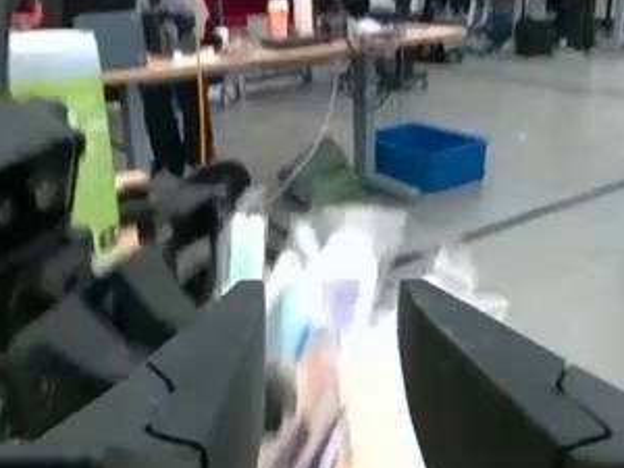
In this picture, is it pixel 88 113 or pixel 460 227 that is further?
pixel 460 227

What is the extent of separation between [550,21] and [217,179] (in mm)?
5110

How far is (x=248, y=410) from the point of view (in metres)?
0.08

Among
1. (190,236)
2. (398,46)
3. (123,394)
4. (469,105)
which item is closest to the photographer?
(123,394)

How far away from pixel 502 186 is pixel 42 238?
3183 millimetres

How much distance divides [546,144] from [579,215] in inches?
41.44

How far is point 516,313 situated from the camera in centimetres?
217.7

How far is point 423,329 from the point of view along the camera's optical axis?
0.09m

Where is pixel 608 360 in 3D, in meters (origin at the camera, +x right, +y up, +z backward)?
(0.804, -0.343, -1.919)

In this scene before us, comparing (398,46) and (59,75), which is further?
(398,46)

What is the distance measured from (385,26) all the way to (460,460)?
10.433 feet

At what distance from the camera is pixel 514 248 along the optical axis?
2619 millimetres

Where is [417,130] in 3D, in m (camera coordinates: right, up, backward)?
(0.521, 0.524, -3.404)

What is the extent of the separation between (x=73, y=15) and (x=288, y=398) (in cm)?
212.5

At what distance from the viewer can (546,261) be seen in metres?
2.50

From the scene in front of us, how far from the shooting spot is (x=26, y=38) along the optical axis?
0.53 m

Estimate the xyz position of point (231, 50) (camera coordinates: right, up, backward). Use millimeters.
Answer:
(-307, 698, -2522)

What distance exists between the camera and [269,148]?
11.474 ft

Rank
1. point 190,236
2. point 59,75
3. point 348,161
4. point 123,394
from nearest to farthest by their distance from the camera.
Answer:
point 123,394, point 190,236, point 59,75, point 348,161

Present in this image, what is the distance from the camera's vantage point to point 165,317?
23.0cm

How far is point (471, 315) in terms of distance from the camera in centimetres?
9.3
